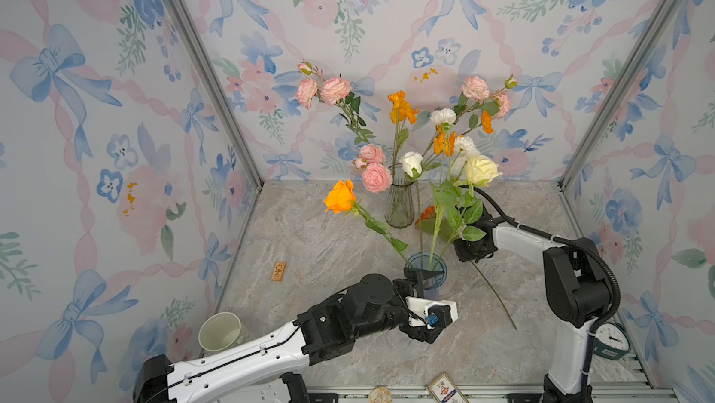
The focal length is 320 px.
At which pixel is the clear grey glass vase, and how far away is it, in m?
(399, 207), 1.027 m
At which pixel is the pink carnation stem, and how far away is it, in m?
(377, 177), 0.776 m
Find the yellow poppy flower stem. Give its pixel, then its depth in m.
(401, 111), 0.863 m
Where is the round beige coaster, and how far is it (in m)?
(380, 398), 0.775 m
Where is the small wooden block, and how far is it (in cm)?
(279, 268), 98.7 cm
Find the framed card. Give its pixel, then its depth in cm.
(445, 391), 77.0 cm
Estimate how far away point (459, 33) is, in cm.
86.4
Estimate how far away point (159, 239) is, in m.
0.734
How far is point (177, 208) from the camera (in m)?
0.803
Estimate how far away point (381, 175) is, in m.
0.777
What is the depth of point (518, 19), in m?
0.836
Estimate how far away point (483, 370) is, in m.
0.821
